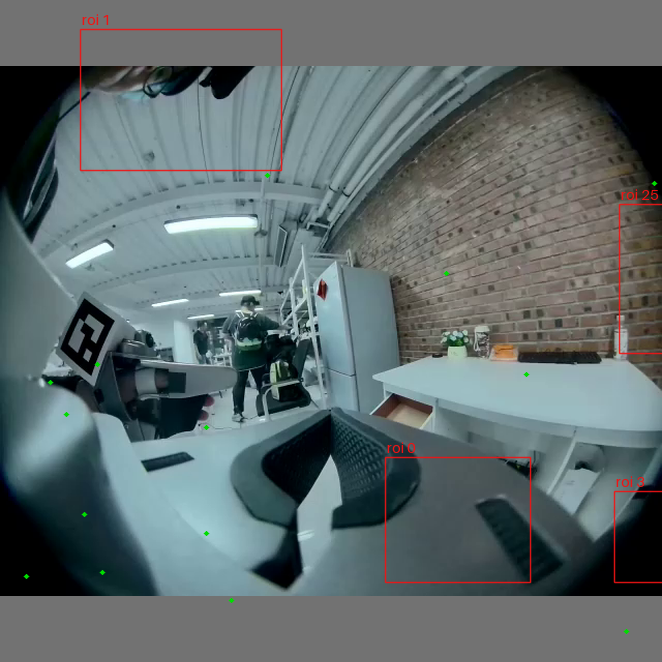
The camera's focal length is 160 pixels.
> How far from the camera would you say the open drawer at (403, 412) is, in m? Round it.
0.8 meters
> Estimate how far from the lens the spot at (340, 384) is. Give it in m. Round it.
1.2 meters
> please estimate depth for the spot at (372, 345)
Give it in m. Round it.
1.2 meters
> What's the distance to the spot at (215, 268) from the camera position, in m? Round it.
2.7 meters
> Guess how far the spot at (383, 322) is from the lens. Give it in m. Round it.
1.2 meters
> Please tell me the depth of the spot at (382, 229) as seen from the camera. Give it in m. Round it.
1.3 meters
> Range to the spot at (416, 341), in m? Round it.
1.2 meters
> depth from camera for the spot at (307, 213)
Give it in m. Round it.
2.0 meters
